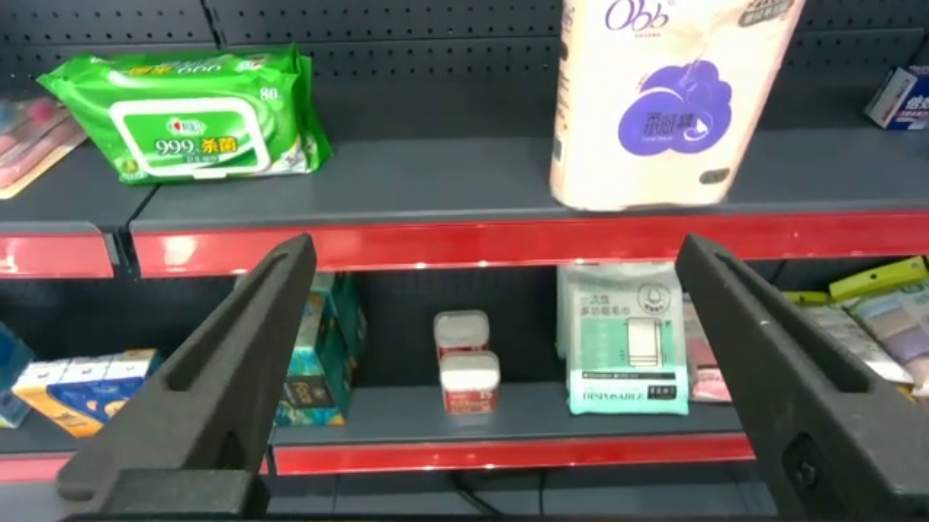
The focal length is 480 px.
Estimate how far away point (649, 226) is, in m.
0.41
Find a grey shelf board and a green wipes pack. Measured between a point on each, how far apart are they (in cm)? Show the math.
Grey shelf board: pixel (395, 413), depth: about 70.0 cm
Green wipes pack: pixel (189, 116), depth: about 39.4 cm
Gap across the image: about 36.3 cm
Depth gap = 70.0 - 39.4 = 30.6 cm
Distance = sqrt(gap across the image^2 + depth gap^2) = sqrt(36.3^2 + 30.6^2) = 47.5 cm
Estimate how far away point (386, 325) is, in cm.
81.4
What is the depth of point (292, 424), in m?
0.67
